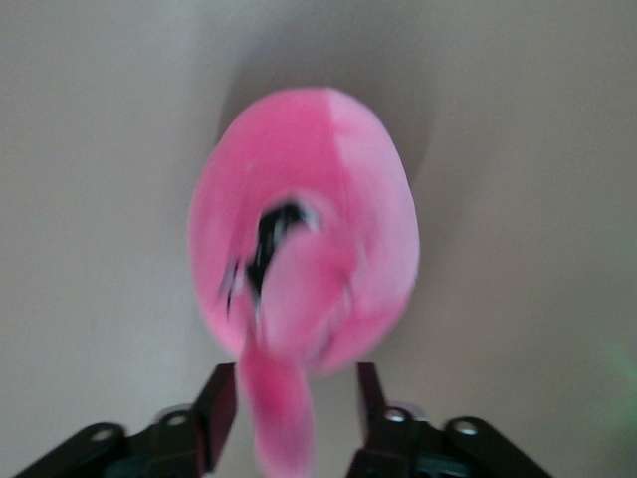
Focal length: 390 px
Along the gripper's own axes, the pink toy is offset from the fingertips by 0 centimeters right, 6 centimeters up and 3 centimeters forward.
